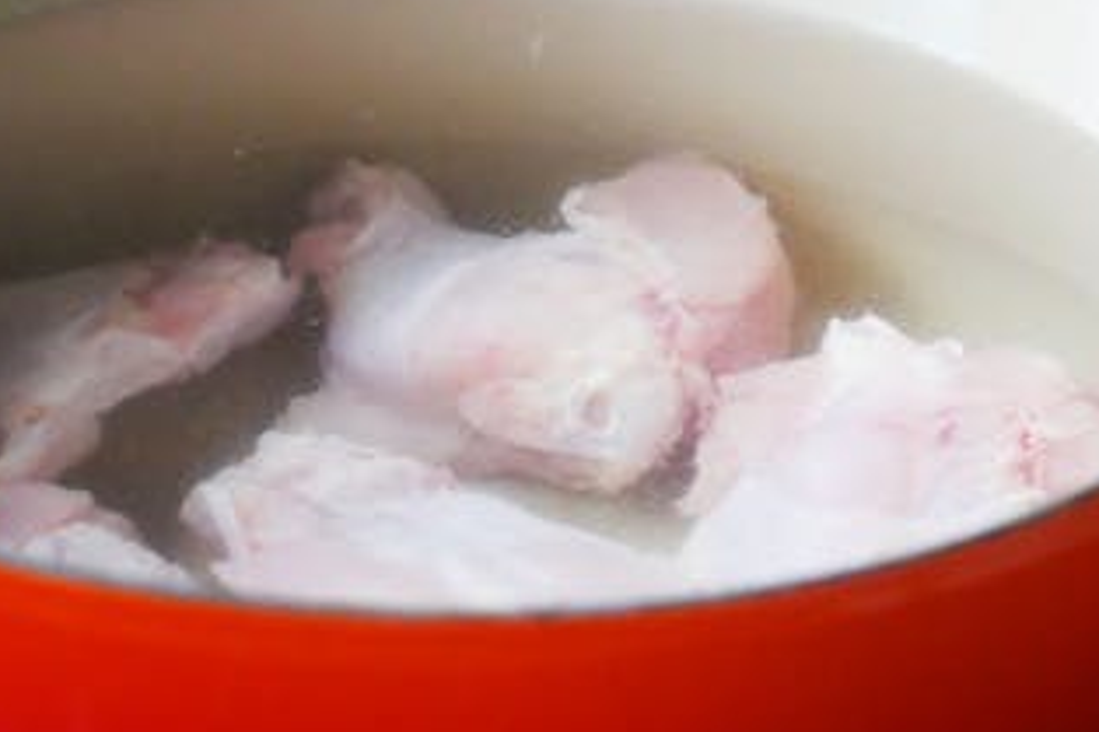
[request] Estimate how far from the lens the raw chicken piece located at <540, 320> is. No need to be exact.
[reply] About 27in
